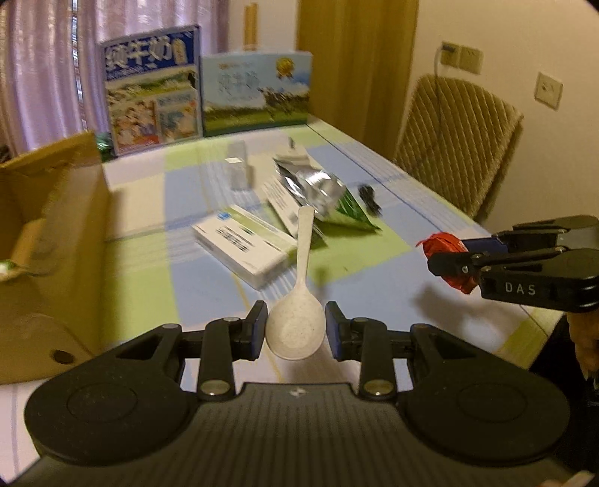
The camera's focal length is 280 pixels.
**Question:** From the camera's point of view, is point 301,346 more than 30 centimetres away? Yes or no?
**Answer:** No.

**Question:** From where this photo was taken, how far away is point 257,120? Tell me briefly.
**Answer:** Point 257,120 sits about 64.1 centimetres away.

**Question:** Can you estimate how far point 477,102 is from point 491,182? Tell me briefly.
**Answer:** ~25.6 centimetres

**Question:** What distance is point 133,308 from the camera at? Tell me briefly.
**Answer:** Maybe 25.1 centimetres.

